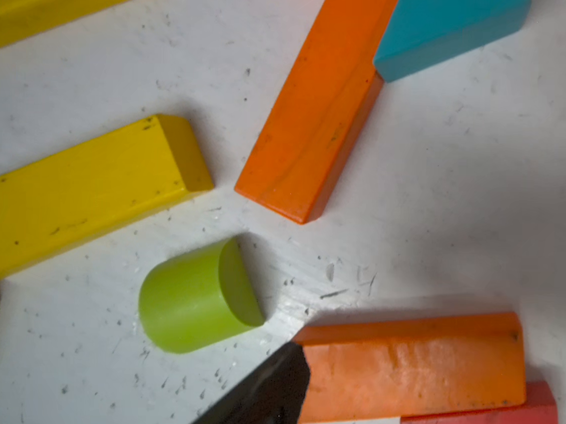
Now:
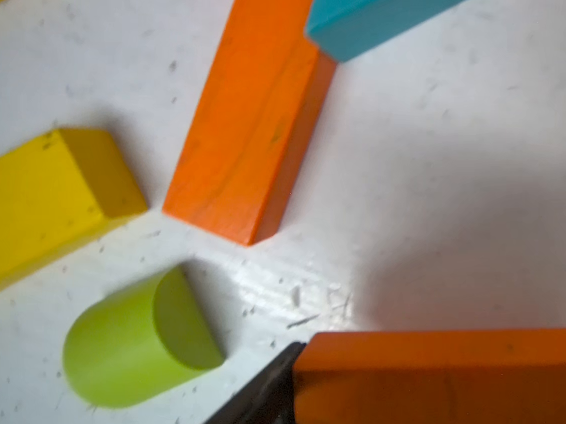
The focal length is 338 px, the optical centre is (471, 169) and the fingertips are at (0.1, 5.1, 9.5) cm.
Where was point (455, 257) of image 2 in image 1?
[466, 249]
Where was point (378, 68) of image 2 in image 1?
[416, 89]
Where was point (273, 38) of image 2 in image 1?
[340, 59]
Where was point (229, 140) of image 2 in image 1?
[296, 137]
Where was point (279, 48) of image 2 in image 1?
[344, 68]
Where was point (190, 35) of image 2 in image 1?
[264, 48]
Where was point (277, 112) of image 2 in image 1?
[337, 118]
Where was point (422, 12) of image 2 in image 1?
[457, 50]
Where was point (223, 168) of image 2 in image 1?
[288, 158]
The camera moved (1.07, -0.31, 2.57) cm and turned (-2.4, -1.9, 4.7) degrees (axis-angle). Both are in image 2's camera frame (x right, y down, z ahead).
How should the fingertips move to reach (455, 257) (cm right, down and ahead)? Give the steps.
Match in image 1: (466, 249)
Lens distortion: small
With the camera's turn undone = (466, 249) rotated by (2.4, 1.9, -4.7) degrees = (483, 234)
Disparity in x = 483 - 455 = 28 px
Pixels from centre = 483 - 471 = 12 px
Depth = (focal length * move right - pixels from centre * move ahead) / disparity = (338 * 1.07 - 12 * 2.57) / 28 = (361.66 - 30.84) / 28 = 330.82 / 28 = 11.8 cm
Right of the camera ≈ -0.6 cm
Down from the camera ≈ 2.9 cm
Offset = (right, down, depth) - fingertips = (-0.6, 2.9, 11.8) - (0.1, 5.1, 9.5) = (-0.7, -2.2, 2.3) cm
Would the fingertips close on that exact spot? no
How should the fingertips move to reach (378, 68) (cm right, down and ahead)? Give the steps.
Match in image 1: (416, 89)
Lens distortion: small
With the camera's turn undone = (416, 89) rotated by (2.4, 1.9, -4.7) degrees = (420, 79)
Disparity in x = 420 - 378 = 42 px
Pixels from centre = 420 - 471 = -51 px
Depth = (focal length * move right - pixels from centre * move ahead) / disparity = (338 * 1.07 - (-51) * 2.57) / 42 = (361.66 - (-131.07)) / 42 = 492.73 / 42 = 11.7 cm
Right of the camera ≈ -3.2 cm
Down from the camera ≈ -3.3 cm
Offset = (right, down, depth) - fingertips = (-3.2, -3.3, 11.7) - (0.1, 5.1, 9.5) = (-3.3, -8.4, 2.2) cm
Would the fingertips close on that exact spot? no
